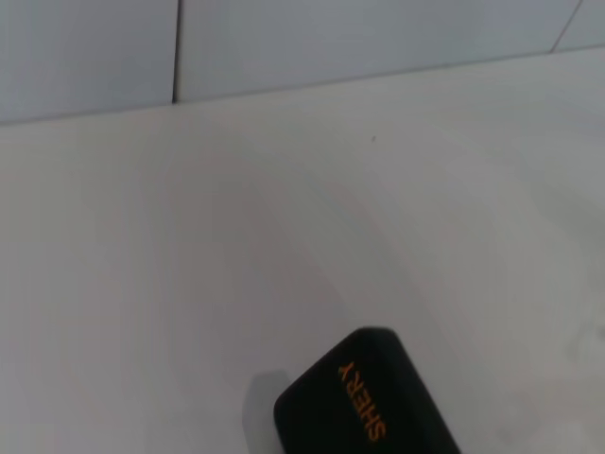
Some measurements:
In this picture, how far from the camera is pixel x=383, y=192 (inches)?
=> Estimated at 15.2in.
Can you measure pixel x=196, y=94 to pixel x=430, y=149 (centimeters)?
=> Roughly 17.3cm.
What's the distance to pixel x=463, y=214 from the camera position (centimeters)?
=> Its depth is about 38.8cm.
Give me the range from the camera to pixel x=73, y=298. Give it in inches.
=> I'd say 11.3in.
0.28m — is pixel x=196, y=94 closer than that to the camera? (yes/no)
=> no
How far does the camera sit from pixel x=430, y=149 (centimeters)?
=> Looks like 42.5cm.
